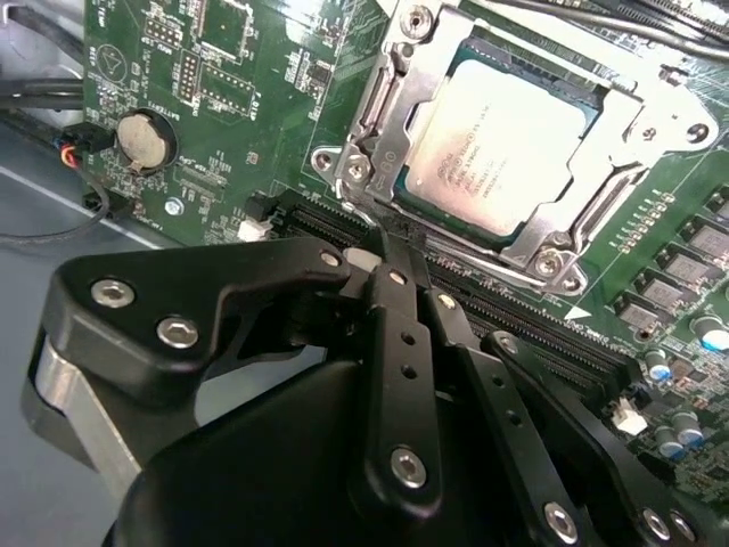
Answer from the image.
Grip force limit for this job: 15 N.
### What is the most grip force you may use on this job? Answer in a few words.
15 N at most

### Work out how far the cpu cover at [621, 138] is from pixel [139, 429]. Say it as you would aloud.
Thirteen centimetres

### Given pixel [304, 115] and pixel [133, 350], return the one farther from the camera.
Pixel [304, 115]

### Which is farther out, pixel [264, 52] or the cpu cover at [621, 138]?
Pixel [264, 52]

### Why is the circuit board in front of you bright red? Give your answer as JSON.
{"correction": "The circuit board is green, not red."}

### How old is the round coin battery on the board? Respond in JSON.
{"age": null, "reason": "I can't tell the battery's age from the photo."}

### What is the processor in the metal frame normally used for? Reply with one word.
Computing

